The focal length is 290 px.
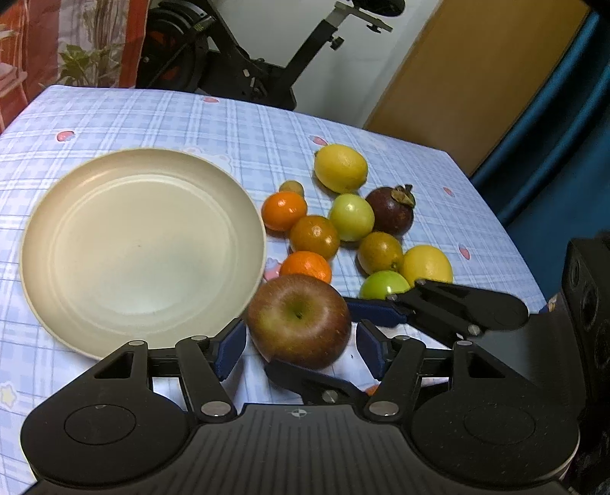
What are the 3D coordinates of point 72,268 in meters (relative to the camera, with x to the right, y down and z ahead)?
(-0.166, 0.008, 0.161)

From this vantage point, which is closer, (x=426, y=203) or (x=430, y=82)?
(x=426, y=203)

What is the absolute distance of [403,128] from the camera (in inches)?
24.30

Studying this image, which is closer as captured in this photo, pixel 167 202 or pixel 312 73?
pixel 167 202

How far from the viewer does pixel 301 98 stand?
114.4cm

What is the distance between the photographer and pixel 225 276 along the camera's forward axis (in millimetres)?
207

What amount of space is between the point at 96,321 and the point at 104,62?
3.097ft

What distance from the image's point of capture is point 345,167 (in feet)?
0.96

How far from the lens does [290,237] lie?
0.23 m

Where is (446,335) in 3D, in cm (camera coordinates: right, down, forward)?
(8.5, 4.5, 14.4)

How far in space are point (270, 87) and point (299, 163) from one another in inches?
29.89

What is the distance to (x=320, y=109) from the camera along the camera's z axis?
117.0 centimetres

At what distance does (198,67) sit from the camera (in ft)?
2.82

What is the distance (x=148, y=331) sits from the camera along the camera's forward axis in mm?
165

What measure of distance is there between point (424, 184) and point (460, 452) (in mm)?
484

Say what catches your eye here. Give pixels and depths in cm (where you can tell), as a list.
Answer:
- red-green apple (297, 316): 15.8 cm
- mangosteen (391, 211): 27.5 cm
- exercise bike (236, 69)
- empty cream plate (141, 248): 19.9 cm

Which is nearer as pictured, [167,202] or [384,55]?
[167,202]

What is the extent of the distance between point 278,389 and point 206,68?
1135 millimetres
